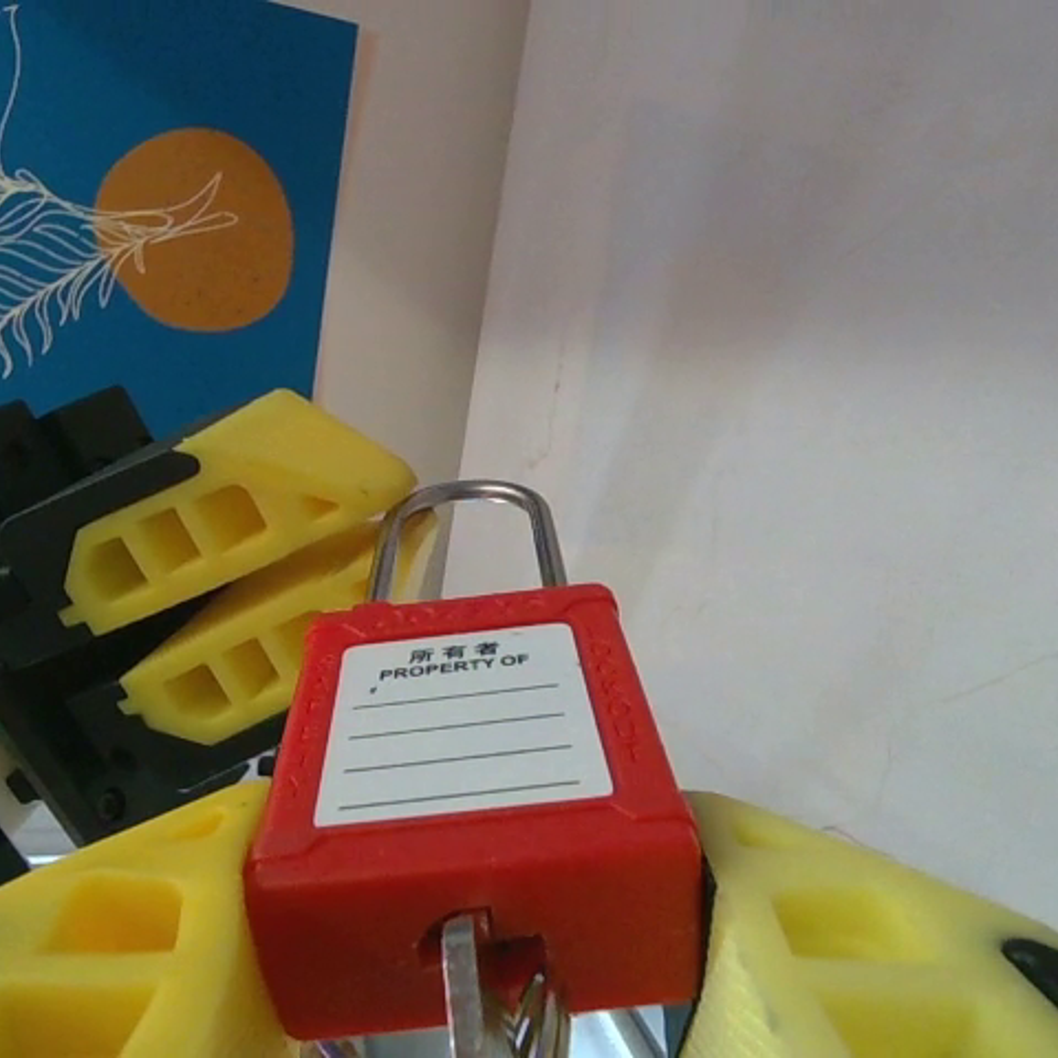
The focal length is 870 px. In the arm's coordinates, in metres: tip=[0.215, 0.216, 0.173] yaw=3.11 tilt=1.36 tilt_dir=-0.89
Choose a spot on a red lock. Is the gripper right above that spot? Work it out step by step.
Red lock: pixel (472, 772)
Where the gripper would land: right of the image
Gap right in the image ≈ 0.018 m (measured in the arm's xy plane; from this camera angle, the point appears left of the landing spot)
Gap up in the image ≈ 0.005 m
Image right, in the arm's axes = (cos(yaw), sin(yaw)) = (cos(3.11), sin(3.11)) = (-1.000, 0.032)
Image up, in the arm's axes = (-sin(yaw), cos(yaw)) = (-0.032, -1.000)
Move = gap right · image right + gap up · image up = 0.018 · (-1.000, 0.032) + 0.005 · (-0.032, -1.000) = (-0.018, -0.004) m
Goal = tip + move = (0.215, 0.216) + (-0.018, -0.004) = (0.197, 0.212) m
Length of the move = √((-0.018)² + (-0.004)²) = 0.018 m
Lined up (within 0.02 m)? 0.018 < 0.02, so yes
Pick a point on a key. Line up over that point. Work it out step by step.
Key: pixel (463, 990)
Where the gripper would land: right of the image
Gap right in the image ≈ 0.018 m (measured in the arm's xy plane; from this camera angle, the point appears left of the landing spot)
Gap up in the image ≈ -0.012 m
Image right, in the arm's axes = (cos(yaw), sin(yaw)) = (cos(3.11), sin(3.11)) = (-1.000, 0.032)
Image up, in the arm's axes = (-sin(yaw), cos(yaw)) = (-0.032, -1.000)
Move = gap right · image right + gap up · image up = 0.018 · (-1.000, 0.032) + (-0.012) · (-0.032, -1.000) = (-0.018, 0.013) m
Goal = tip + move = (0.215, 0.216) + (-0.018, 0.013) = (0.197, 0.229) m
Length of the move = √((-0.018)² + 0.013²) = 0.022 m
Lined up before the move (within 0.02 m)? 0.022 ≥ 0.02, so no
